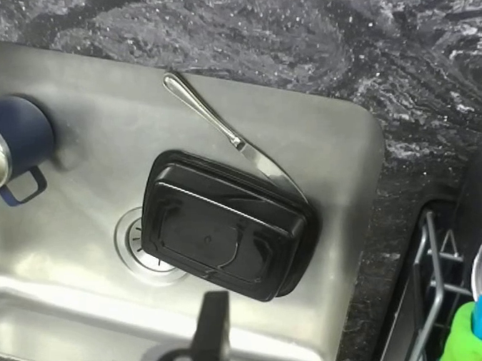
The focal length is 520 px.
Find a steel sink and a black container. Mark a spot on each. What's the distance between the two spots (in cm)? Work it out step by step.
Steel sink: at (92, 296), depth ≈ 77.7 cm
Black container: at (220, 237), depth ≈ 64.6 cm
Gap in the image plane ≈ 22.0 cm
Depth gap = 77.7 - 64.6 = 13.1 cm
Distance = sqrt(gap in the image plane^2 + depth gap^2) = sqrt(22.0^2 + 13.1^2) = 25.6 cm
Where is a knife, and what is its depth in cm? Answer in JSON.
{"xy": [242, 143], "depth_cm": 61.4}
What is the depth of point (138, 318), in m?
0.771
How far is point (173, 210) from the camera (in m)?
0.644
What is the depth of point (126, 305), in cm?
77.3
